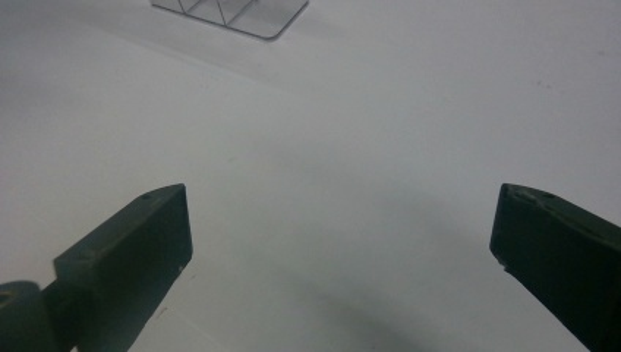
1. Depth check: which is nearer the camera, the spot at pixel (424, 317) or the spot at pixel (478, 72)?
spot at pixel (424, 317)
2. Of the spot at pixel (283, 310) and the spot at pixel (547, 87), which one is farther from the camera?
spot at pixel (547, 87)
3. The spot at pixel (255, 107) and the spot at pixel (73, 50): which is further from the camera?
spot at pixel (73, 50)
